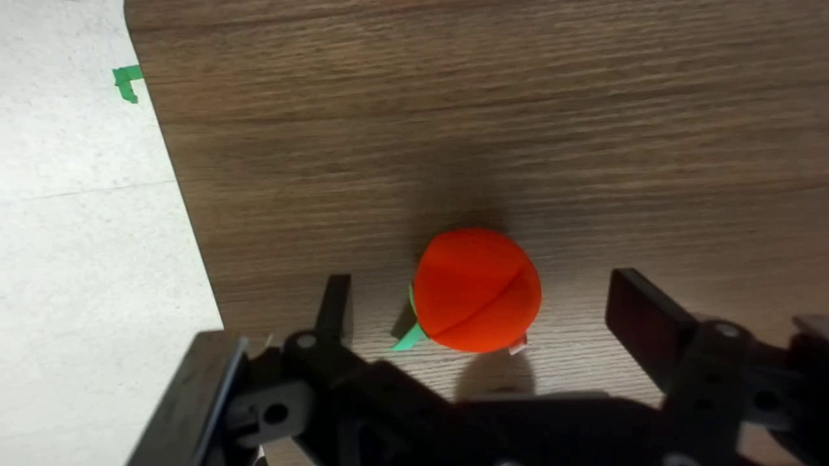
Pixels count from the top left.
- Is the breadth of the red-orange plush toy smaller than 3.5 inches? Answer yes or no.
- Yes
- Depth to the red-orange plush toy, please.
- 6.9 inches
